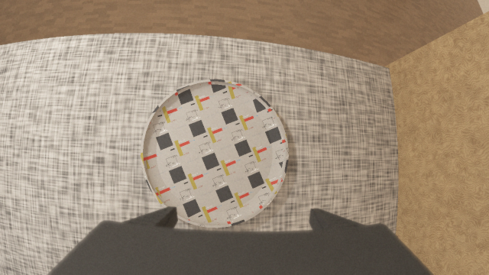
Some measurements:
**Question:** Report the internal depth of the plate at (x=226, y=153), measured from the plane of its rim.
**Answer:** about 1.9 cm

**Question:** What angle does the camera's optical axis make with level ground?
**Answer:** about 76 deg

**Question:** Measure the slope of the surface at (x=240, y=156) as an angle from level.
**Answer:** about 0 deg

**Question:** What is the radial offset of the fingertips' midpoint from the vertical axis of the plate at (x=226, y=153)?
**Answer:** about 5.7 cm

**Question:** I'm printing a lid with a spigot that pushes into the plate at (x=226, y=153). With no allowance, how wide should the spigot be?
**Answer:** about 26.5 cm

